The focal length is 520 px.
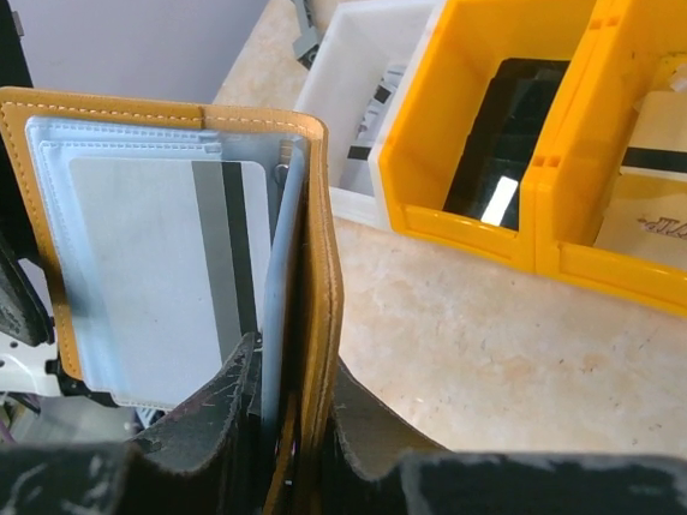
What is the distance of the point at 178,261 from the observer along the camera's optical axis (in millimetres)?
145

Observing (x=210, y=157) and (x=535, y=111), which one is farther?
(x=535, y=111)

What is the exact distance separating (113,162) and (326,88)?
0.372 meters

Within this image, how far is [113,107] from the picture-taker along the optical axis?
0.409 ft

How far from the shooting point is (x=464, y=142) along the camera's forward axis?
43.0cm

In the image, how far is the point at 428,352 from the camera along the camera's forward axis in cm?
40.7

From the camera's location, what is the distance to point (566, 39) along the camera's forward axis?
381 millimetres

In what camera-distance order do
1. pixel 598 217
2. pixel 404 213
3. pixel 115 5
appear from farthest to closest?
pixel 115 5 > pixel 404 213 > pixel 598 217

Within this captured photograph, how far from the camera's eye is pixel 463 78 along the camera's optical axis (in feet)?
1.360

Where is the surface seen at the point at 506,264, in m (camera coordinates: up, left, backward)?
(-0.005, -0.109, -0.360)

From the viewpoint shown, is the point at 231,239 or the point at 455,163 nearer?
the point at 231,239

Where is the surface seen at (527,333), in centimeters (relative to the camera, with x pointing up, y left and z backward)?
(-5.2, -12.6, -36.6)

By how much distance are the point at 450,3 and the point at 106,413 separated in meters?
0.608

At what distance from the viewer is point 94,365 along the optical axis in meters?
0.168

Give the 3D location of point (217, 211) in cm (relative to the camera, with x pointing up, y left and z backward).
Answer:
(1.2, 3.3, -13.5)

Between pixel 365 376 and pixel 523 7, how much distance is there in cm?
29.7

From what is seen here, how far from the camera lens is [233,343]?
15.8 cm

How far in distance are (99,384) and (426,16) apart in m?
0.376

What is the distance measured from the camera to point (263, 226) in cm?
13.5

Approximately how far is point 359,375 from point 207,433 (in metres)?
0.371

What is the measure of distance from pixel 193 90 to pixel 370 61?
1.181 feet

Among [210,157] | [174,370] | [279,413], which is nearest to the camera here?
[279,413]

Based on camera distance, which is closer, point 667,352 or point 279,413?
point 279,413
